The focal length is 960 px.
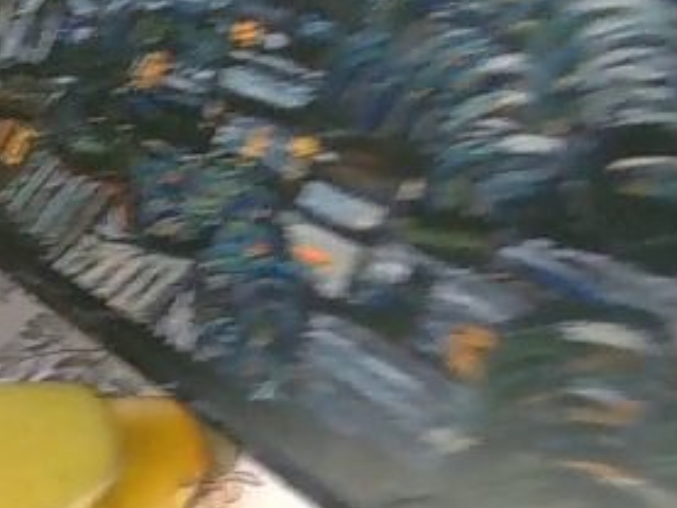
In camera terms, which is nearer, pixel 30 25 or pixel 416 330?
pixel 416 330

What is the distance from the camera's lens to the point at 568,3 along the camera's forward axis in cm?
7.3

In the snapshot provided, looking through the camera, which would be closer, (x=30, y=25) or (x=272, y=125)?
(x=272, y=125)

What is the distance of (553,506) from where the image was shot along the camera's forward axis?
0.06m

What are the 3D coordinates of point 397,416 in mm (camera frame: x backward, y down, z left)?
(-72, 12, -4)

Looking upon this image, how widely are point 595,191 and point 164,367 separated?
0.04 metres

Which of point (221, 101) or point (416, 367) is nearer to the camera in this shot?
point (416, 367)

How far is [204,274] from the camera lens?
87mm

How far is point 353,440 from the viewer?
0.07 meters

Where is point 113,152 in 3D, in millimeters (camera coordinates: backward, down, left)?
(-101, -11, 24)

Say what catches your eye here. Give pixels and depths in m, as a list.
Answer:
- box [460, 140]: 0.075 m

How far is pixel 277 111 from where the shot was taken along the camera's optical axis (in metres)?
0.09

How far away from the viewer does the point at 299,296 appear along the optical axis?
8.0 centimetres

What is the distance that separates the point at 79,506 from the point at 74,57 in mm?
67

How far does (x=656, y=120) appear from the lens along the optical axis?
66 millimetres

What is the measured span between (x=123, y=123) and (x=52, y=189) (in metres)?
0.01

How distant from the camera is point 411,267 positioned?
7.4 centimetres
